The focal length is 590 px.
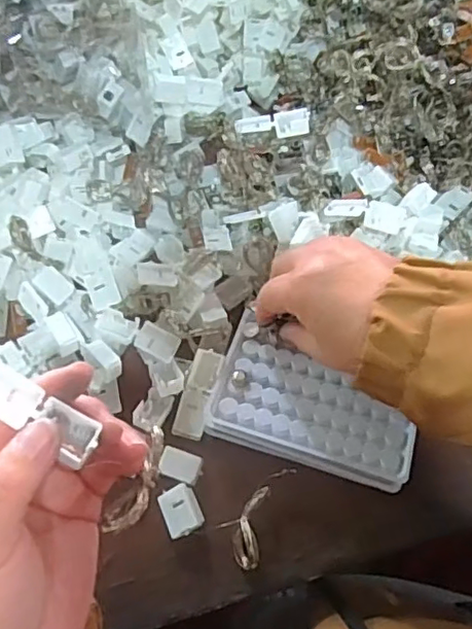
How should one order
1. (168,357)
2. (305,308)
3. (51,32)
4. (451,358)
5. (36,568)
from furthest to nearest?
(51,32)
(168,357)
(305,308)
(451,358)
(36,568)

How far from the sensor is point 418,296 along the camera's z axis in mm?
304

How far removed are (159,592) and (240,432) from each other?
0.336 ft

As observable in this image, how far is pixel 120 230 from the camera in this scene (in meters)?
0.452

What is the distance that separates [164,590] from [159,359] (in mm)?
140

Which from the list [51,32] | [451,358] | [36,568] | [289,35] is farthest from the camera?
[289,35]

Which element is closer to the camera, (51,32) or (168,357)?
(168,357)

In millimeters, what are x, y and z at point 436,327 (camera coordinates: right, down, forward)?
(101, 7, 295)

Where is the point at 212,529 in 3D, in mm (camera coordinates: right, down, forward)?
(-15, 133, 370)

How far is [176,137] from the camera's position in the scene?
1.544ft

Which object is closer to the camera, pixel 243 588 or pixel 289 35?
pixel 243 588

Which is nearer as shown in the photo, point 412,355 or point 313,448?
point 412,355

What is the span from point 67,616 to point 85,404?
89 mm

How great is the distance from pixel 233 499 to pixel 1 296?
0.694ft

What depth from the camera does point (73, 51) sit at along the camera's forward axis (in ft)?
1.511

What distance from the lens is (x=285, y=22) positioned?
1.647 ft

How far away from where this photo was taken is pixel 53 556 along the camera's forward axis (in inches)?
10.36

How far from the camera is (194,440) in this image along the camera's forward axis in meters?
0.390

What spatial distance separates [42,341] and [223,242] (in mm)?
144

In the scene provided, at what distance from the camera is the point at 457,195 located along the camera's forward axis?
44.8 cm

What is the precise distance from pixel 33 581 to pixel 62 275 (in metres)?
0.226

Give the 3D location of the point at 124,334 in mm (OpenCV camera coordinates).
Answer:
(-75, 13, 402)

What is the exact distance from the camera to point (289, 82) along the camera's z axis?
518 mm
